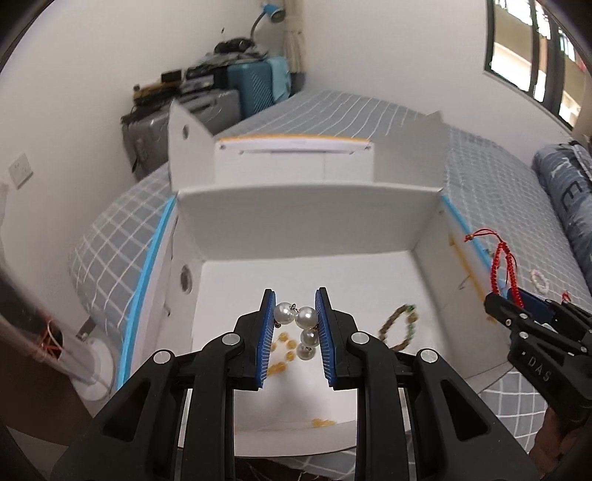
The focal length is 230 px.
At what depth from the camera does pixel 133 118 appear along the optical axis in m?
0.545

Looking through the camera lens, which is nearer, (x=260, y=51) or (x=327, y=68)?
(x=260, y=51)

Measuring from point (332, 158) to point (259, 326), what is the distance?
434mm

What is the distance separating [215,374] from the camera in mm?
57

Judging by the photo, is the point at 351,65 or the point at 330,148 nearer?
the point at 330,148

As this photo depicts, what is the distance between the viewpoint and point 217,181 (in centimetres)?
43.6

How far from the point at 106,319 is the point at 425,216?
1.659 feet

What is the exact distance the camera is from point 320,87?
3.523 ft

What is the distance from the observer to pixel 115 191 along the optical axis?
67.8 cm

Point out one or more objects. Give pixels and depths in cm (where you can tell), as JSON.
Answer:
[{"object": "open white box", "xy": [307, 215], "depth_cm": 26.6}, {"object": "folded duvet", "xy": [570, 192]}, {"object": "brown-green bead bracelet", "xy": [400, 328]}, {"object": "amber bead bracelet", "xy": [285, 352]}, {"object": "pearl earring", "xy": [303, 326]}]

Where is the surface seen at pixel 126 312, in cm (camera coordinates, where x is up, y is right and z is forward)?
(-9.9, -23.7, 24.7)

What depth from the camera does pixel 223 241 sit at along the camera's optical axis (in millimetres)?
283

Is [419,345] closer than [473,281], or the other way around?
[473,281]

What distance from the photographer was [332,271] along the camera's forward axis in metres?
0.307

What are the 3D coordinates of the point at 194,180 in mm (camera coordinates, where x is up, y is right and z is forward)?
(87, -138, 284)

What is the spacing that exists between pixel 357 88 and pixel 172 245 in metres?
1.234

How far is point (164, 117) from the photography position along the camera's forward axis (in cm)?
54.7

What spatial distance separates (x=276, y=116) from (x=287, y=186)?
0.727 metres
